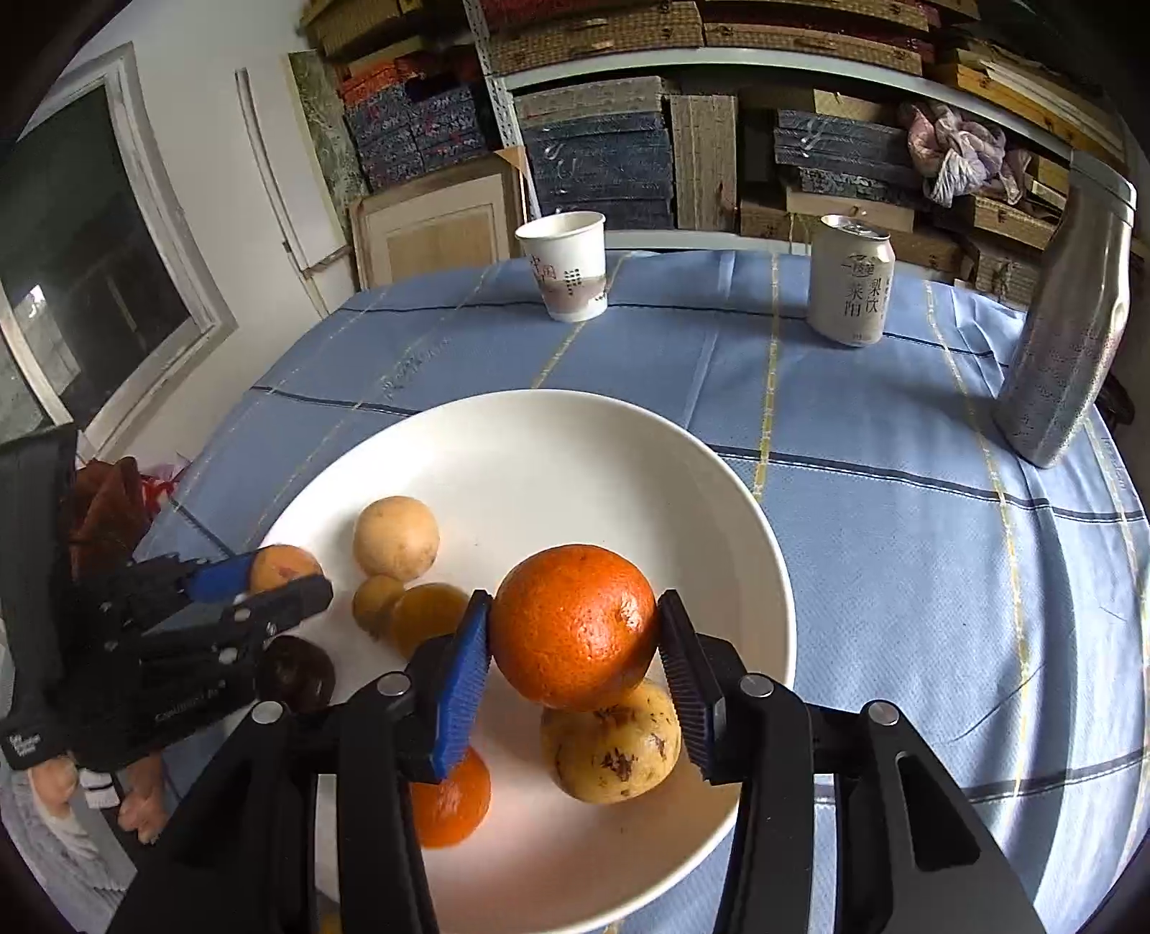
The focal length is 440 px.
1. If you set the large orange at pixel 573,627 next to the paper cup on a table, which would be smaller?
The large orange
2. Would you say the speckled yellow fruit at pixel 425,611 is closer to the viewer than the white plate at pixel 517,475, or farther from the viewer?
Closer
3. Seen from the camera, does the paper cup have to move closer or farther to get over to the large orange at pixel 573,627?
Closer
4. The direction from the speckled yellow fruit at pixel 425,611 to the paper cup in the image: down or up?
Up
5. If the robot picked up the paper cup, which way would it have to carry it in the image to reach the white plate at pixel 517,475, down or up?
Down
